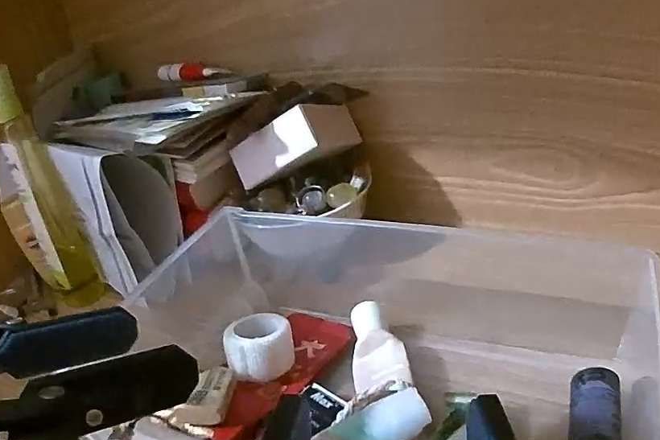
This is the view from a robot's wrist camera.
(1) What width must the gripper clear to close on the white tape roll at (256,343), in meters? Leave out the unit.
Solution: 0.037
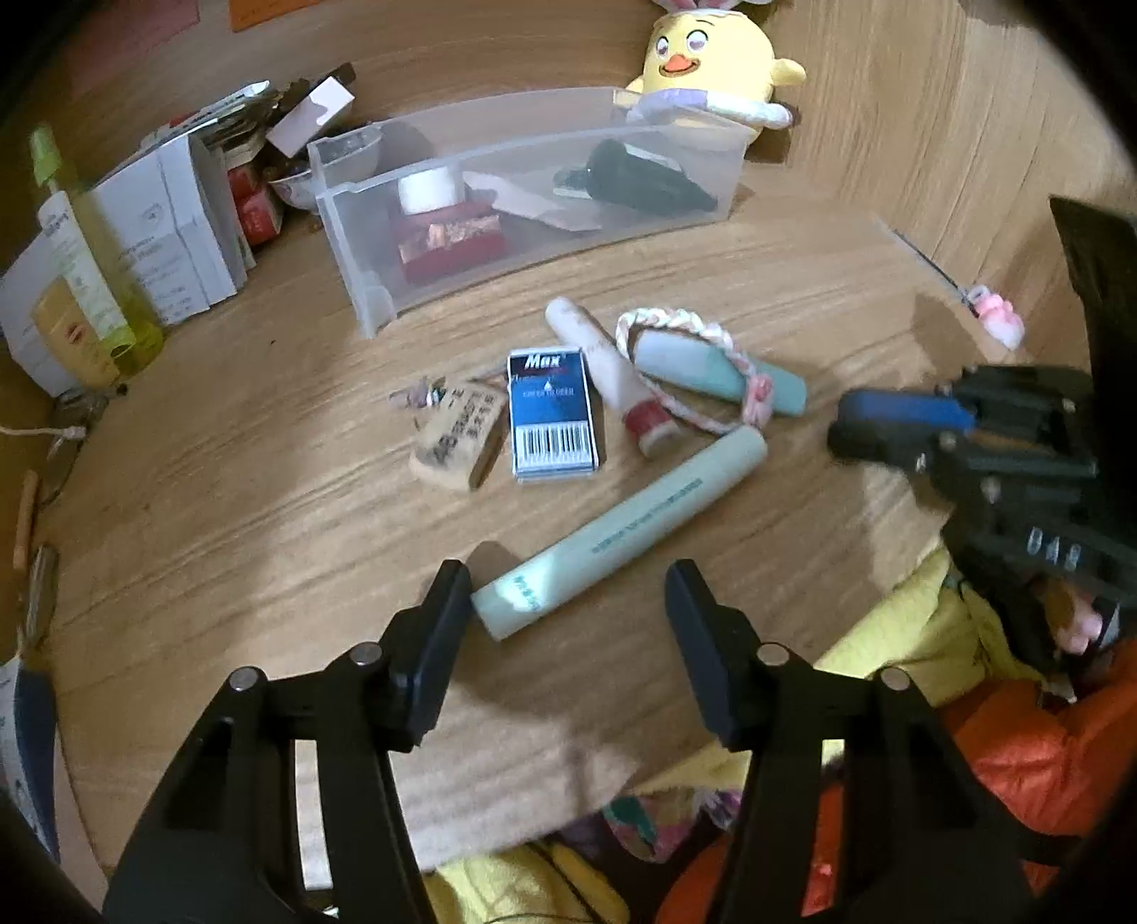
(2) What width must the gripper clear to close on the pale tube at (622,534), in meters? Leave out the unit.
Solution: 0.015
